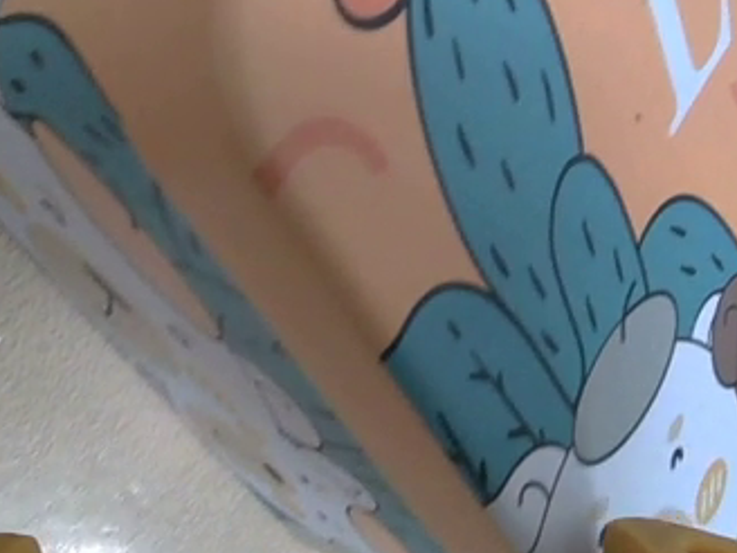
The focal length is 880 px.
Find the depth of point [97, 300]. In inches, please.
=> It's about 4.5 in away.
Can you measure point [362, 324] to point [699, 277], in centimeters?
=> Close to 5.5 cm.
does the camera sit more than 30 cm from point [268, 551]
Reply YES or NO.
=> NO.
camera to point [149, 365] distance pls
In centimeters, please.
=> Its depth is about 12.8 cm.
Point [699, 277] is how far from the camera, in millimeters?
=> The camera is 106 mm from point [699, 277].
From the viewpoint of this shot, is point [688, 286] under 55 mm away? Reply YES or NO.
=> NO.
